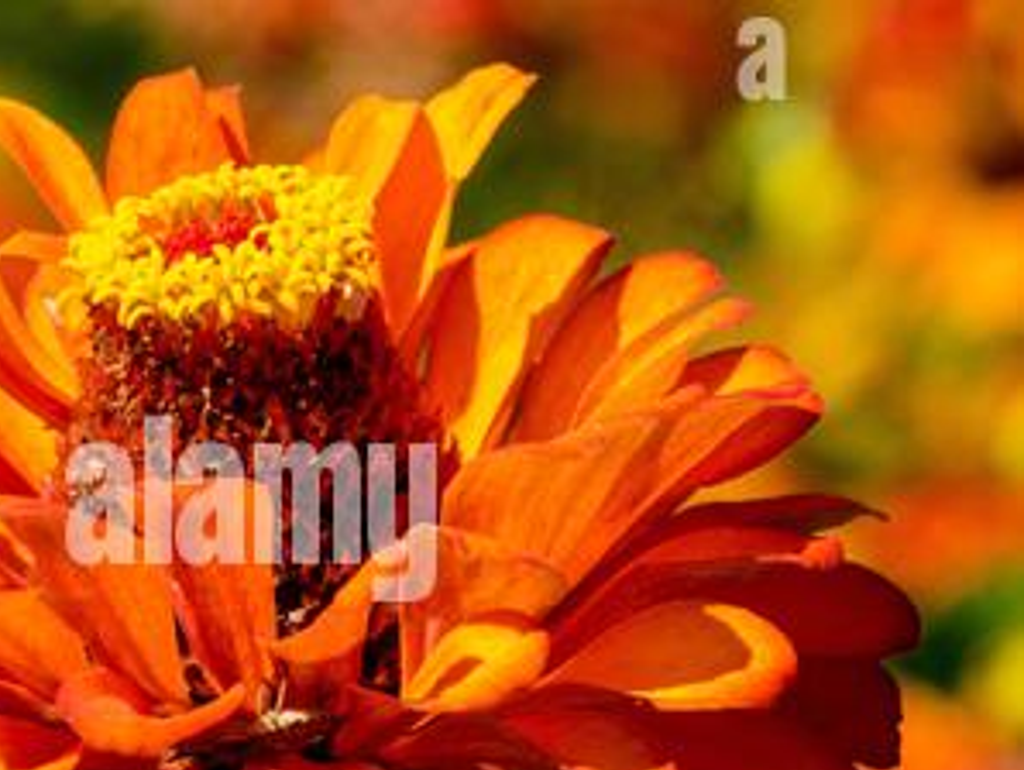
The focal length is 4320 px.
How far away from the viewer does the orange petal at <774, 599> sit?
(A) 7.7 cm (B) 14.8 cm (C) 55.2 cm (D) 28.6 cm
(D)

